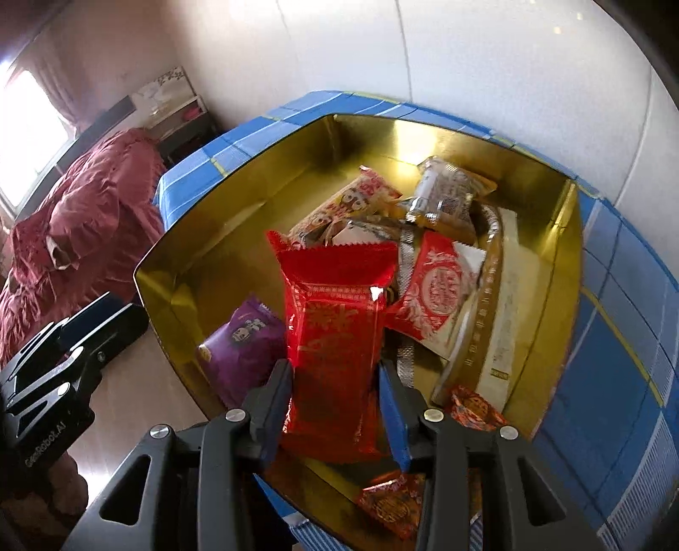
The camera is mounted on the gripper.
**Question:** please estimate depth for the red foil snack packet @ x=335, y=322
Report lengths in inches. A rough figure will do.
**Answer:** Maybe 5in.

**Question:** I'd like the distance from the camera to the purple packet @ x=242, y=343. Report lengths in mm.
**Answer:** The purple packet @ x=242, y=343 sits about 139mm away.

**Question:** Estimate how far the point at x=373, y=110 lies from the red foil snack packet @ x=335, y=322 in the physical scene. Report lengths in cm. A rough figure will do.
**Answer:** The distance is about 40cm.

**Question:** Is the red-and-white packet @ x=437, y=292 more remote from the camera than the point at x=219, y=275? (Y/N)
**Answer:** N

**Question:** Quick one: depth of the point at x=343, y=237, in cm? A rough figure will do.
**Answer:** 16cm.

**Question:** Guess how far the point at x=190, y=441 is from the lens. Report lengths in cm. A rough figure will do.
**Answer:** About 6cm.

